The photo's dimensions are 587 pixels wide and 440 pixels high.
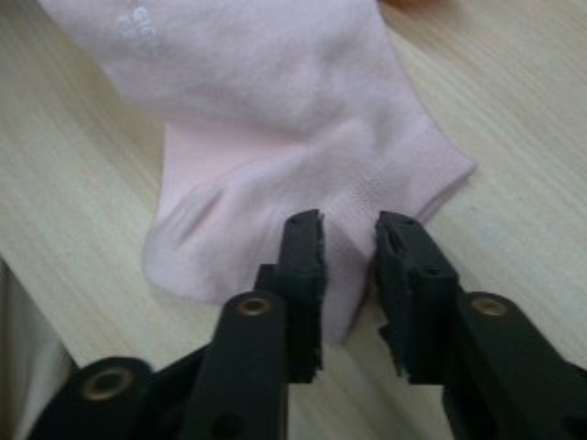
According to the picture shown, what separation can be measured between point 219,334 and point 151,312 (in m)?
0.067

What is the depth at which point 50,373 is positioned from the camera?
0.156m

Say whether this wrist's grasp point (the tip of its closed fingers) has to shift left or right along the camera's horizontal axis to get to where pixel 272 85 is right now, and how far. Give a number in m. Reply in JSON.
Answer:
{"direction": "left", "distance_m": 0.021}

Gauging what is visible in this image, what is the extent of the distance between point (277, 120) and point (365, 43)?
1.22 inches

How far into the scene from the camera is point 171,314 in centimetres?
12.0

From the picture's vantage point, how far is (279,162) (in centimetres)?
9.9

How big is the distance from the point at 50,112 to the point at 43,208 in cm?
3.4

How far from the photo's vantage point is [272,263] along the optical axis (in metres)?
0.098

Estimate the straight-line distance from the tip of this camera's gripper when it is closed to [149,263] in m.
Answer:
0.059

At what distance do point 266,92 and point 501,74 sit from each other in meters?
0.076

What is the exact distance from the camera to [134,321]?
12.1 cm

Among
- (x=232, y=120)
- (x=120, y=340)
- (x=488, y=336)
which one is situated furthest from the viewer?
(x=120, y=340)

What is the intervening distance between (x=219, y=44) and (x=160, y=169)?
0.150 ft

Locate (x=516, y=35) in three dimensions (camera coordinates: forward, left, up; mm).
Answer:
(126, -73, 60)

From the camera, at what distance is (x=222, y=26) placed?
0.337 feet

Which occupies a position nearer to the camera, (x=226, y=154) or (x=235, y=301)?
(x=235, y=301)

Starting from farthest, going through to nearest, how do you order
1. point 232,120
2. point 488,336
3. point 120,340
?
point 120,340
point 232,120
point 488,336

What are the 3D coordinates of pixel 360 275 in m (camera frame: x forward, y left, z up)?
(0.095, -0.016, -0.013)

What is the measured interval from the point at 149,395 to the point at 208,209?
0.052m

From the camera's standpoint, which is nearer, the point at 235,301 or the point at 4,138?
the point at 235,301

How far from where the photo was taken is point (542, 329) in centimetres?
10.6

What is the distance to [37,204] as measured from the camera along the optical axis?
0.435ft

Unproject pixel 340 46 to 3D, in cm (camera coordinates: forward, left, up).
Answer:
(11.3, -1.4, 5.0)

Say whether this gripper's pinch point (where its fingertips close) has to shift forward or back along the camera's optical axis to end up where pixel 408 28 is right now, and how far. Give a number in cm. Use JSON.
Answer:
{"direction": "forward", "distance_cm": 1.9}

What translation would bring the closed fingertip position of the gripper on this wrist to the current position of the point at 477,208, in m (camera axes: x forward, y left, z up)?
(0.004, -0.040, 0.010)

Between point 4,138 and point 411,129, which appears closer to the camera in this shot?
point 411,129

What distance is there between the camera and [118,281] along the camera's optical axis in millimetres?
124
